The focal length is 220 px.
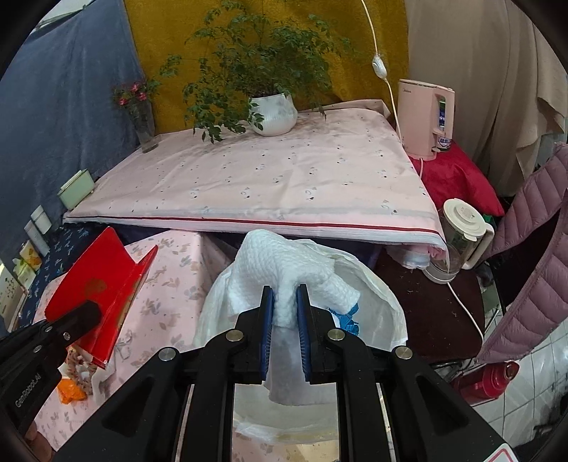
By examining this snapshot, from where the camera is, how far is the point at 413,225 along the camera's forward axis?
0.291 metres

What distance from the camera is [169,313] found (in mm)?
282

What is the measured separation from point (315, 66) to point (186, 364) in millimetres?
702

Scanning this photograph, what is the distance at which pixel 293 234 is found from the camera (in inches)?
13.91

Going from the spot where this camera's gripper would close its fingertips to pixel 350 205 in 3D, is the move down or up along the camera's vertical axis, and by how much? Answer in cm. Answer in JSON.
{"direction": "up", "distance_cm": 8.9}

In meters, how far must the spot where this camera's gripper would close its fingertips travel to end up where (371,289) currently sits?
0.172

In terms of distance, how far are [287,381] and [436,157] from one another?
734 mm

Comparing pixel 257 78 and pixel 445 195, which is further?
pixel 257 78

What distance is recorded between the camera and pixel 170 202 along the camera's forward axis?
432 millimetres

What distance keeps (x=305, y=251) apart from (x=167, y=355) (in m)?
0.107

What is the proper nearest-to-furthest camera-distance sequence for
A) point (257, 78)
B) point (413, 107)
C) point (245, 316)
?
point (245, 316)
point (413, 107)
point (257, 78)

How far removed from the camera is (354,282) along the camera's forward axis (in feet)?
0.973

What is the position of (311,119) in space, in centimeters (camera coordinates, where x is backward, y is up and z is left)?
(-74.1, 45.1, -9.8)

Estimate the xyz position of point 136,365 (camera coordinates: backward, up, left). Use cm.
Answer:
(-22.1, -18.1, 21.3)

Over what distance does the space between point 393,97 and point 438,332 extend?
0.777 metres

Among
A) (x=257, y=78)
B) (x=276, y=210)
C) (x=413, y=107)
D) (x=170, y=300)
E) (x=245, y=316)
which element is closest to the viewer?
(x=245, y=316)

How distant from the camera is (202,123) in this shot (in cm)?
53.5

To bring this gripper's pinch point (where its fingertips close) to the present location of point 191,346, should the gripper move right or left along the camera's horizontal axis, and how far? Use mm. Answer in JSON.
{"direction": "left", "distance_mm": 123}

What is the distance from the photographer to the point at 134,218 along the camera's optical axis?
1.494 feet

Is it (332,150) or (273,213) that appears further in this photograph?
(332,150)

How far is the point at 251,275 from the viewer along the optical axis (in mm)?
148

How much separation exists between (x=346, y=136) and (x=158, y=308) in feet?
2.042

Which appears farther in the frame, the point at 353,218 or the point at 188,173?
the point at 188,173

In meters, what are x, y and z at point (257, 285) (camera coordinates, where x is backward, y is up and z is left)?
(-0.147, -0.032, 0.019)

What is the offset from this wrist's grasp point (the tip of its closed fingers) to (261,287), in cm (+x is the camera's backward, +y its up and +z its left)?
(-1.5, 0.4, 1.7)

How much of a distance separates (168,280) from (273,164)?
342 mm

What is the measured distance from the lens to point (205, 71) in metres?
0.581
